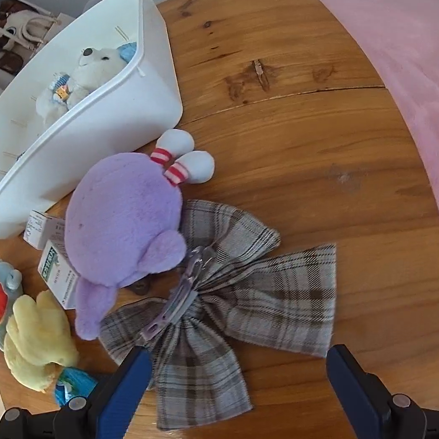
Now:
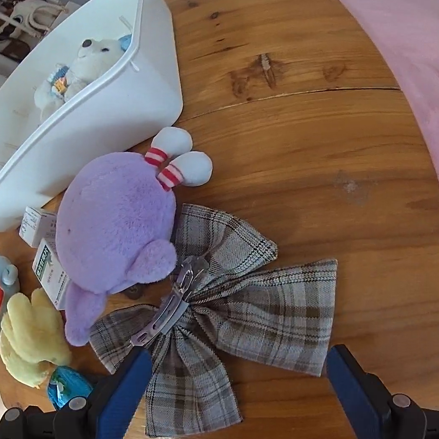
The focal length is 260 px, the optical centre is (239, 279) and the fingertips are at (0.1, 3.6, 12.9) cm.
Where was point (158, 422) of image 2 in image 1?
[170, 414]
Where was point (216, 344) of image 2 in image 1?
[225, 331]
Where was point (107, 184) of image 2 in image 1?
[117, 180]
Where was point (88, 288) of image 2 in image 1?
[99, 282]
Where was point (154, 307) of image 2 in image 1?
[163, 299]
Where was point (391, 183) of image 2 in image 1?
[381, 173]
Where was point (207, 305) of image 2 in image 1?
[215, 293]
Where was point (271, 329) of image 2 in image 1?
[277, 311]
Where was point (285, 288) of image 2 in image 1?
[288, 273]
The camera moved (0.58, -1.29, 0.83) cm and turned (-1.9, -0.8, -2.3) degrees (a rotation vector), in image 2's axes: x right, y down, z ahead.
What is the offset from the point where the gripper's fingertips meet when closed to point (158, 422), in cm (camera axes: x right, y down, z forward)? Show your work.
In image 1: (170, 414)
Lens distortion: too large to triangulate
Depth: about 14.8 cm
Right of the camera: about -5.4 cm
Down from the camera: about 9.6 cm
From the fingertips = (right, down, depth) - fingertips = (-5.4, 9.6, 14.8) - (0.1, 3.6, 12.9) = (-5.5, 6.0, 1.9) cm
Is that point where the fingertips would close? no
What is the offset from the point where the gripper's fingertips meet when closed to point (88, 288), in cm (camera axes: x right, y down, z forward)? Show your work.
In image 1: (99, 282)
Lens distortion: too large to triangulate
Depth: about 12.7 cm
Right of the camera: about -8.4 cm
Down from the camera: about 0.5 cm
From the fingertips = (right, down, depth) - fingertips = (-8.4, 0.5, 12.7) - (0.1, 3.6, 12.9) = (-8.5, -3.1, -0.2) cm
Is that point where the fingertips would close? no
